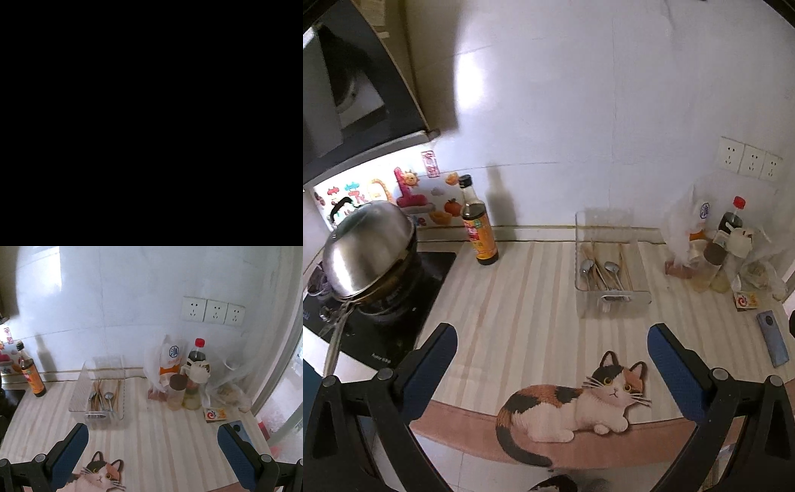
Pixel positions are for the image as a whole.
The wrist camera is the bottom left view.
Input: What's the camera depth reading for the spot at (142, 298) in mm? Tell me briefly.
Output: Maybe 471 millimeters.
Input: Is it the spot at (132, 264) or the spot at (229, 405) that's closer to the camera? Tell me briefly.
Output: The spot at (132, 264), I think.
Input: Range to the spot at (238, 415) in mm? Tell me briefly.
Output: 503 millimeters or so.
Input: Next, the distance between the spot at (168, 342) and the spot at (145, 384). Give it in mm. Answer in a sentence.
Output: That's roughly 190 millimeters.
